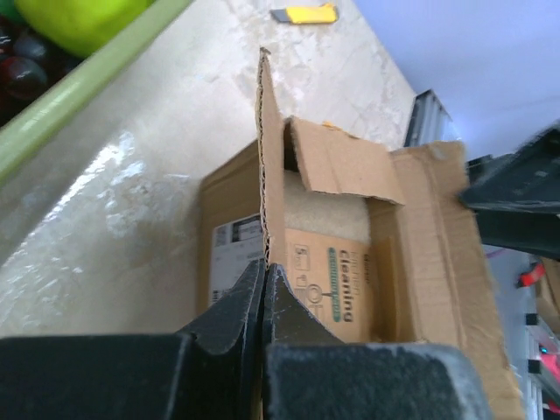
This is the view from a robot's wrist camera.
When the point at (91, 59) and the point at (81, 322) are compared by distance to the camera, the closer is the point at (91, 59).
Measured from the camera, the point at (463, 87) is 73.9 centimetres away.
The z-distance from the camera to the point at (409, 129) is 67.1 centimetres.
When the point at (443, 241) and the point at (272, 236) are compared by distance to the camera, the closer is the point at (272, 236).
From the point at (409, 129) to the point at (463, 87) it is 19.3 centimetres.
